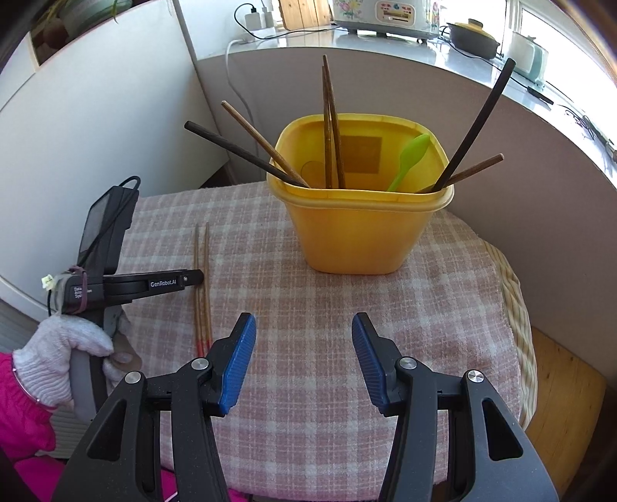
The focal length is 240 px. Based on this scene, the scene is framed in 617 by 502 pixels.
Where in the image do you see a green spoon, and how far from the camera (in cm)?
(408, 158), 18.9 cm

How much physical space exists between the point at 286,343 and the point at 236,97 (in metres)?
0.468

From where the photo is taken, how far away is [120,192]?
0.499 feet

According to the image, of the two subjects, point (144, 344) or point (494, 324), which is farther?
point (144, 344)

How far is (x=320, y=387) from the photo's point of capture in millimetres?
206

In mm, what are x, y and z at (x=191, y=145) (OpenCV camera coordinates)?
(-274, -272, 490)

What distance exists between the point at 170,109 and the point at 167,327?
0.447 m

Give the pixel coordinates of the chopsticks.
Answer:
(204, 288)

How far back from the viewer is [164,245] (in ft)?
1.039

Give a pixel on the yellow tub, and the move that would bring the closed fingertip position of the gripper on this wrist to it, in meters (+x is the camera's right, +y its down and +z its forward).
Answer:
[354, 227], offset (0.037, -0.058, 0.045)

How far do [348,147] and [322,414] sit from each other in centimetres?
26.8

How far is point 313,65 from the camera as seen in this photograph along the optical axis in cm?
27.5

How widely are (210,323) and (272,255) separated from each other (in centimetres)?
11.1

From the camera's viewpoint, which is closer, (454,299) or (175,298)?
(454,299)

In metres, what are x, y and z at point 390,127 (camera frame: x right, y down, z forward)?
(0.084, -0.125, 0.196)

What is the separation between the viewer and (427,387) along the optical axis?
6.0 centimetres

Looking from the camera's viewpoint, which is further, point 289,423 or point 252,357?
point 252,357

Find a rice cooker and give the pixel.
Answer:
(385,15)

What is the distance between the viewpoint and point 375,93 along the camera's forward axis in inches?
10.43

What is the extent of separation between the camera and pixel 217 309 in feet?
0.853

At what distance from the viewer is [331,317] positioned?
0.241 metres
